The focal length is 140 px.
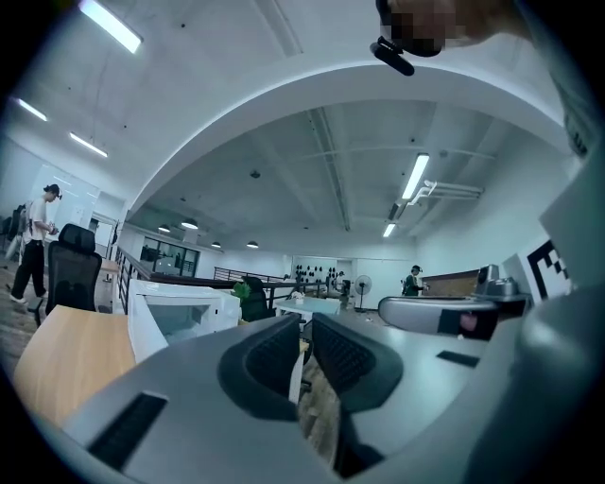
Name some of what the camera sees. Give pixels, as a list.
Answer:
- microwave (175, 317)

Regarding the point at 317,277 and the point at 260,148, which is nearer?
the point at 260,148

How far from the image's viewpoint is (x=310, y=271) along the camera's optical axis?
477.6 centimetres

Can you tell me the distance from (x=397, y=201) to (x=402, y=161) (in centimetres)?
81.2

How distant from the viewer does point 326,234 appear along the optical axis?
5.06 metres

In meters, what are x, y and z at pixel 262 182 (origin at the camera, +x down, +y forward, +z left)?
(-1.277, 2.820, 0.862)

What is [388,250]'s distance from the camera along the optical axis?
15.509 ft

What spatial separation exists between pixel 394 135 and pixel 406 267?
4.48m

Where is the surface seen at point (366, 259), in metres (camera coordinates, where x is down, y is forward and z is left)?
(0.583, 4.837, -2.255)

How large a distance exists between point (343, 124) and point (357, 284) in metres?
4.67

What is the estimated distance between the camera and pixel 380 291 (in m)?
4.54

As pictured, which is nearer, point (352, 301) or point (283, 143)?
point (283, 143)

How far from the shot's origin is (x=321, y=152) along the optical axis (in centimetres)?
214.2

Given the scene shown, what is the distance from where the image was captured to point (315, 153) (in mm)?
2177

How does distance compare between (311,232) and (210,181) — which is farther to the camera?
(311,232)

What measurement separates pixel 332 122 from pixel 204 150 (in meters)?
1.74

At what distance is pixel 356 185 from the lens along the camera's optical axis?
3020mm

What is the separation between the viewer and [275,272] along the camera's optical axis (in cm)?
476.8
